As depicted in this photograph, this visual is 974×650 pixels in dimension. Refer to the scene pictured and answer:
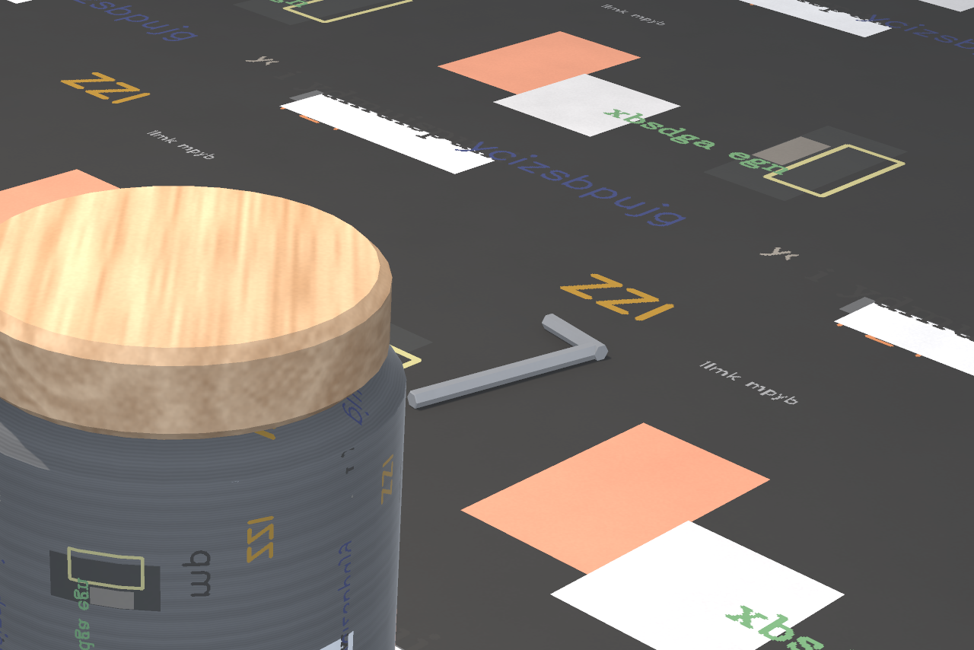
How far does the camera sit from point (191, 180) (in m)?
0.696

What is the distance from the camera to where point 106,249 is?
366 millimetres

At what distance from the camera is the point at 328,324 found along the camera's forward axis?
0.346 metres

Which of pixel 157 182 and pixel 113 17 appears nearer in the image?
pixel 157 182

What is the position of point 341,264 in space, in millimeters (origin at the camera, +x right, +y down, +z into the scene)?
(-23, -10, 365)

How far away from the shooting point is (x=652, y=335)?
61.2 cm

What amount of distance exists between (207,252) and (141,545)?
2.00 inches

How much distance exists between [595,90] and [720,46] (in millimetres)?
74

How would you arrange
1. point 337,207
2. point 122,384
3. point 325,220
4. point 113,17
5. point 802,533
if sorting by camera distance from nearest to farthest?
point 122,384 < point 325,220 < point 802,533 < point 337,207 < point 113,17

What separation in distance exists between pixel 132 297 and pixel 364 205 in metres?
0.337

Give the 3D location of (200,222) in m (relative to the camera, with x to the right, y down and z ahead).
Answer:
(-0.047, -0.017, 0.378)

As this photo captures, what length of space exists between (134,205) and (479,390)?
0.671 ft

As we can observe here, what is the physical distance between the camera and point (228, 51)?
80.8cm

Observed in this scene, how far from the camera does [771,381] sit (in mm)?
590

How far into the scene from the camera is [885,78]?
2.687 ft

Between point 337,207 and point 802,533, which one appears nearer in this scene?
point 802,533

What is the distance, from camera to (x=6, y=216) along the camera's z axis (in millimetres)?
663

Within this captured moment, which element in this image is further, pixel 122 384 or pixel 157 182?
pixel 157 182

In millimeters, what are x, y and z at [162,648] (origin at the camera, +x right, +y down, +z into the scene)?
(-49, 49, 350)

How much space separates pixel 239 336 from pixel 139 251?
1.38 inches

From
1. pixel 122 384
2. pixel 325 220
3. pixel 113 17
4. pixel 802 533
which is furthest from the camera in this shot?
pixel 113 17

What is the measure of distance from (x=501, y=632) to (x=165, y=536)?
14.7 centimetres

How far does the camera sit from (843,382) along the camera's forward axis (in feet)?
1.942
